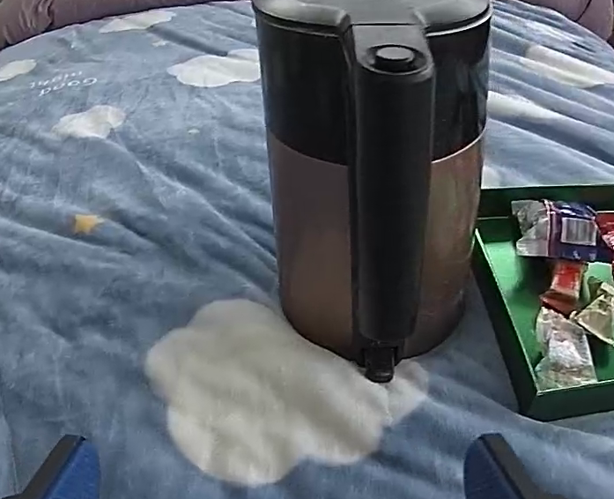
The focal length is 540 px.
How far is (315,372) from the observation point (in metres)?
0.348

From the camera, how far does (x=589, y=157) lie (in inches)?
21.47

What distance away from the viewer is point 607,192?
0.464 m

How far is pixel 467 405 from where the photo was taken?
32.1 centimetres

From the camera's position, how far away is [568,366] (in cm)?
32.7

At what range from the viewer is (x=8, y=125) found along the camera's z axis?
72.9 cm

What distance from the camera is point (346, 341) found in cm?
36.4

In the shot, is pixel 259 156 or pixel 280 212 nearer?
pixel 280 212

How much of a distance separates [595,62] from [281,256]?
76.5cm

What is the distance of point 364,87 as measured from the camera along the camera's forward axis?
0.193 meters

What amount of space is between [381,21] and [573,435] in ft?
0.856

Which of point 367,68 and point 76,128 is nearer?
point 367,68

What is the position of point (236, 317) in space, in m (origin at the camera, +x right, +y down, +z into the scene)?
(-0.052, 0.050, 0.393)

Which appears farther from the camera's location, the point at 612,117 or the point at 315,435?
the point at 612,117

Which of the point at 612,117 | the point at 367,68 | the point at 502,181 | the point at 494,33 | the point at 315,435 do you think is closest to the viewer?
the point at 367,68

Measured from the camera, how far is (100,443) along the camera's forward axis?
315 mm

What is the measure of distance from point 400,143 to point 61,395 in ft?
0.953

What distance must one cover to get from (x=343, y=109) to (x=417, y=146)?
63 mm

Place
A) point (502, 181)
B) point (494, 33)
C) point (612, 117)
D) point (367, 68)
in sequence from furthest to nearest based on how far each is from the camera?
point (494, 33), point (612, 117), point (502, 181), point (367, 68)

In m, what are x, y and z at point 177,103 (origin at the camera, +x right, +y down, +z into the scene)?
(-0.174, -0.200, 0.706)

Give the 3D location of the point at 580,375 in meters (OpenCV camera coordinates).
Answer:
(0.187, 0.081, 0.328)

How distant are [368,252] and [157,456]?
18.8cm

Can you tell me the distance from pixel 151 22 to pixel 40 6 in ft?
1.242
